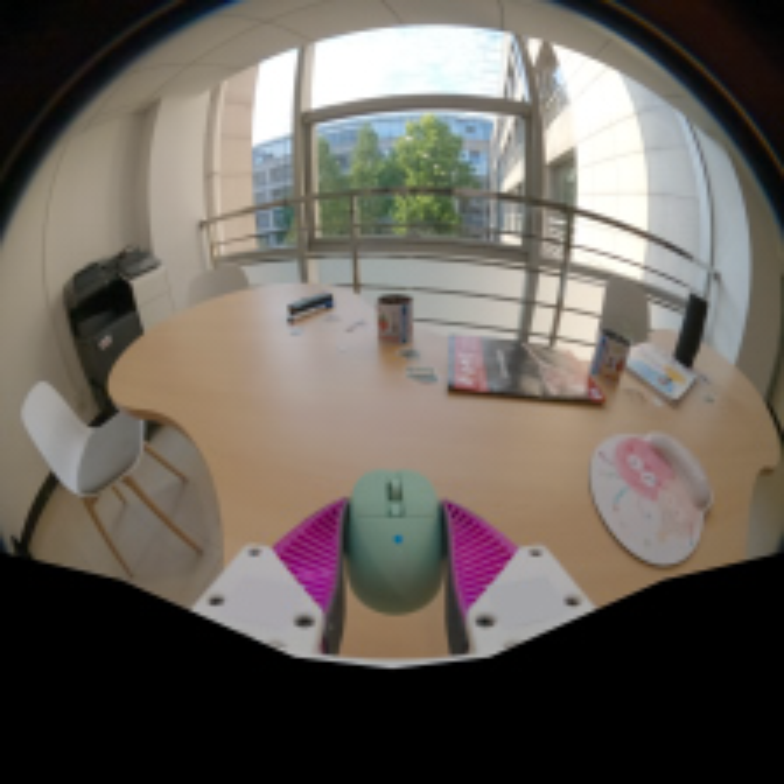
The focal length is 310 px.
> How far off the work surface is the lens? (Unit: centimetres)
26.7
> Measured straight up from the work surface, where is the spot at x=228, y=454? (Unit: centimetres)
0.0
